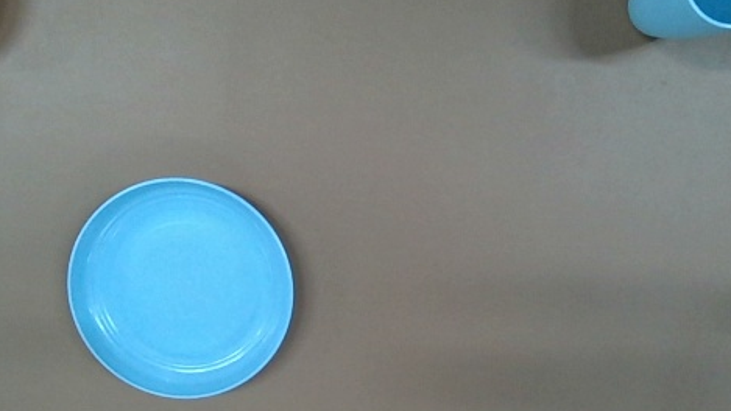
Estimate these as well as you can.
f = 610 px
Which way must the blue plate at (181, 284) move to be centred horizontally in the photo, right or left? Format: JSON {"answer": "right"}
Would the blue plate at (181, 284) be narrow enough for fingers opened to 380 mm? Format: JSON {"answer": true}
